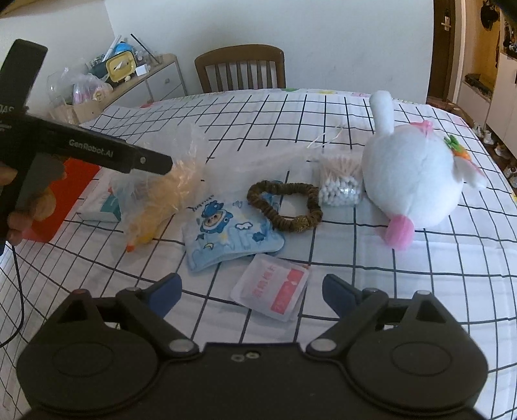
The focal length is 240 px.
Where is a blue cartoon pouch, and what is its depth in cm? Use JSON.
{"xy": [225, 229], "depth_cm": 22.4}
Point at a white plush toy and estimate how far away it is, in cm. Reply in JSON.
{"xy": [415, 169], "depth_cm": 16.1}
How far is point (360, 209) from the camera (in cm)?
22.9
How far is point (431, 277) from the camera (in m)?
0.166
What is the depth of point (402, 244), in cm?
17.9
